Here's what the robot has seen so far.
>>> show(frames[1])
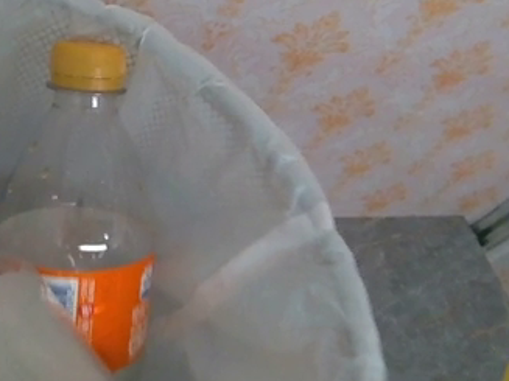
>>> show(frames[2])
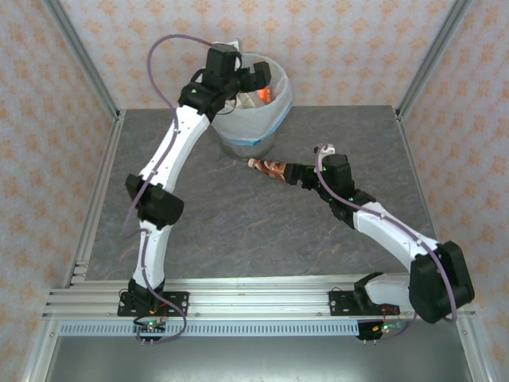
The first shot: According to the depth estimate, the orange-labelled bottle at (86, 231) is 23.9 cm from the camera.
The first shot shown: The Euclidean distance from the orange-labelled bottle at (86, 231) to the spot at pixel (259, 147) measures 7.6 cm.
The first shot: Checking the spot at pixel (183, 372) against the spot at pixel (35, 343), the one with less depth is the spot at pixel (35, 343).
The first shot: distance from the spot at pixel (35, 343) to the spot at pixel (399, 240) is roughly 53.0 cm
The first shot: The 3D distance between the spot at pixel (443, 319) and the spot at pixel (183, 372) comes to 44.2 cm.
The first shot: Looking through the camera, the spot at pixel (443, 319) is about 65.1 cm away.
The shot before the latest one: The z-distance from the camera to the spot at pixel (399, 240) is 68.5 cm.
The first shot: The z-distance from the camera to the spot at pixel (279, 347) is 23.2 cm.
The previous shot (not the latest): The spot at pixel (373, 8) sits 39.7 cm from the camera.
